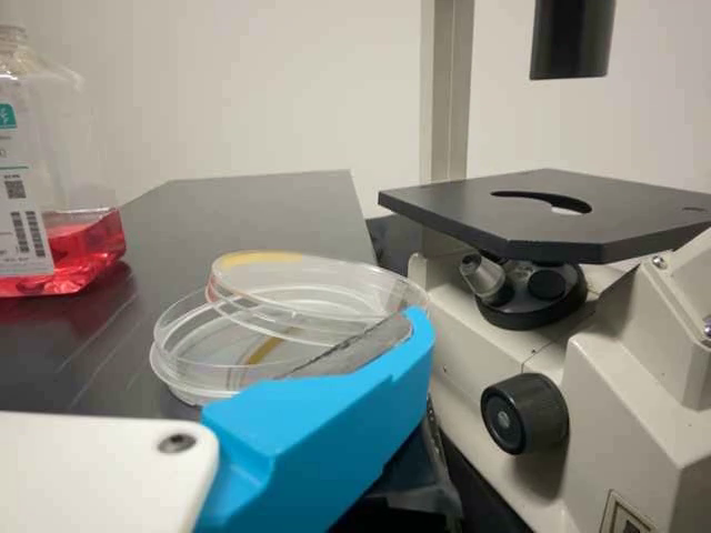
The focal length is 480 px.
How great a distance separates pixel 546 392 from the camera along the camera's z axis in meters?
0.280

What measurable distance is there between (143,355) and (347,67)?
786mm

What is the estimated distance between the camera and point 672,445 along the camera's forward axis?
0.228 m

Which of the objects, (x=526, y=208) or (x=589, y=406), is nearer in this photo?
(x=589, y=406)

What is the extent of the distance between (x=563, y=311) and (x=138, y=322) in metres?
0.260

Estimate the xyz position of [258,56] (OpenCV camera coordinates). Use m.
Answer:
(-0.175, -0.373, 0.868)

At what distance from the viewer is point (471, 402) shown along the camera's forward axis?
0.364 m

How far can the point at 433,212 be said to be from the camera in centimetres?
31.7

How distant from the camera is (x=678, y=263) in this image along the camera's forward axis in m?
0.242

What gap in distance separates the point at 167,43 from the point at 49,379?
808 millimetres

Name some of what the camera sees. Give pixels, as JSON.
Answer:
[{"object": "petri dish", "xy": [194, 361]}, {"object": "lid", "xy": [306, 291]}]

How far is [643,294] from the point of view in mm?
252

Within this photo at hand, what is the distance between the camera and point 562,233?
0.855ft

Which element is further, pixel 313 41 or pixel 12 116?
pixel 313 41

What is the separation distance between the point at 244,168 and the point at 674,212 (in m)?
0.774

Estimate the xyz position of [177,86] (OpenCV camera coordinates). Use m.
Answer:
(-0.321, -0.321, 0.874)

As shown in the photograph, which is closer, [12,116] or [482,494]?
[12,116]

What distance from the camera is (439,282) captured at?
1.350 ft
